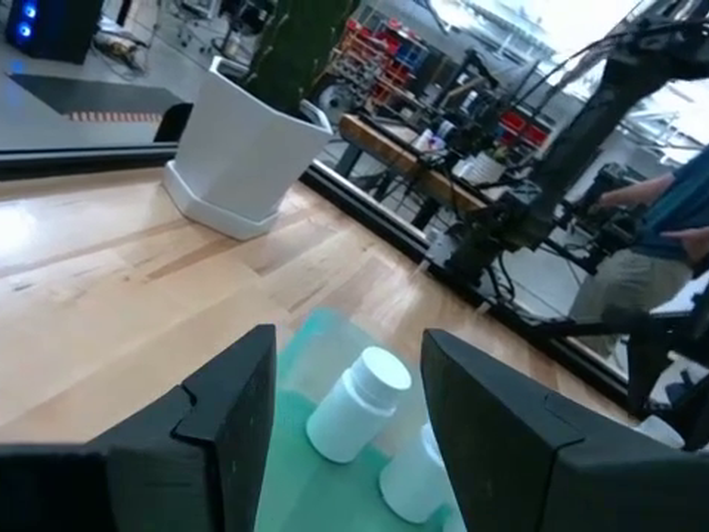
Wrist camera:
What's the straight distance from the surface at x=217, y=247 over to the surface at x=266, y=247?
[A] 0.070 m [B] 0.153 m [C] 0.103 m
[A] 0.070 m
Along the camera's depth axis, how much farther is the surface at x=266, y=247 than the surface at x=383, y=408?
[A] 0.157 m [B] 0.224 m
[B] 0.224 m
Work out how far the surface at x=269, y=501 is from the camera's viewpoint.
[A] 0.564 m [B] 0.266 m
[B] 0.266 m
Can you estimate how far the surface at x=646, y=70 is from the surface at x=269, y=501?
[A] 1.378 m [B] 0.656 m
[B] 0.656 m
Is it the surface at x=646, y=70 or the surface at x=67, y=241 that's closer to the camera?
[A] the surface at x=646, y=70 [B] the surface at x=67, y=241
[B] the surface at x=67, y=241
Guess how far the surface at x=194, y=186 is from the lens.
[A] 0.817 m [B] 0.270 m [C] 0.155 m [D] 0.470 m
[D] 0.470 m
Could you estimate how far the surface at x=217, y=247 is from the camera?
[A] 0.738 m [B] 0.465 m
[B] 0.465 m
